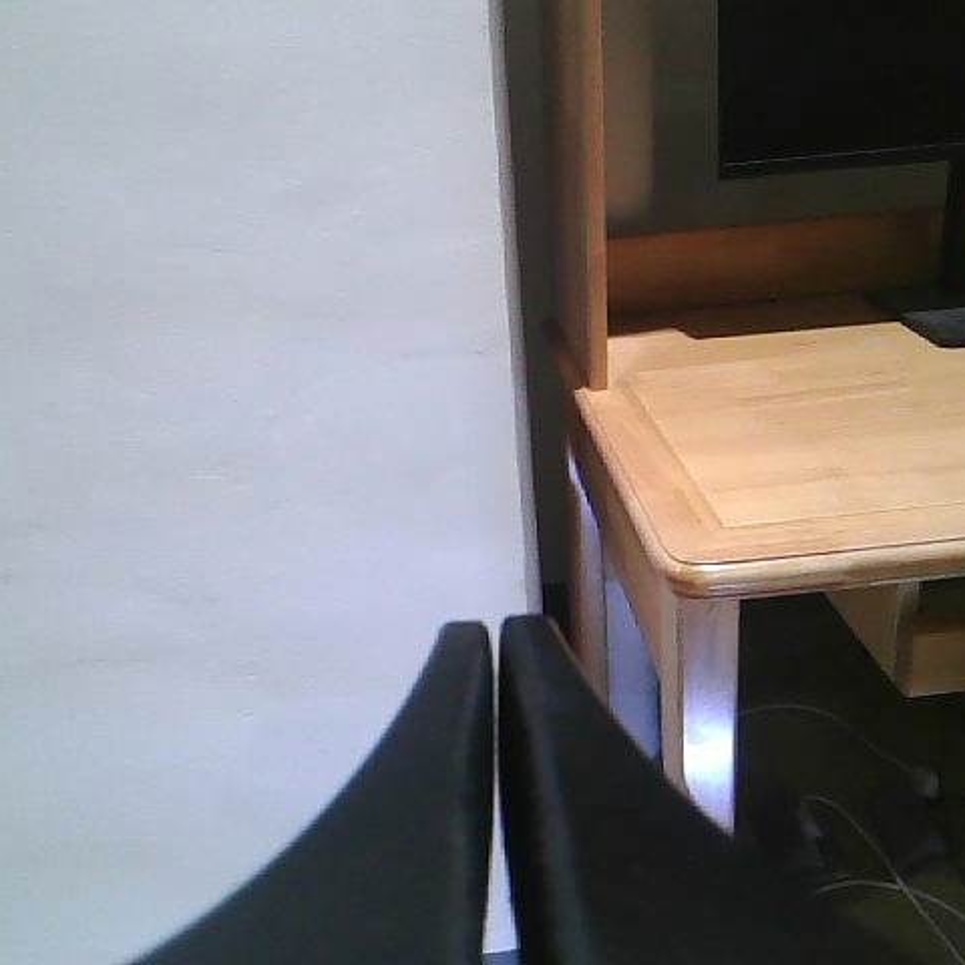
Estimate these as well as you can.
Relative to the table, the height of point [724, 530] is 0.0 centimeters.
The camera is 29.3 centimeters above the table.
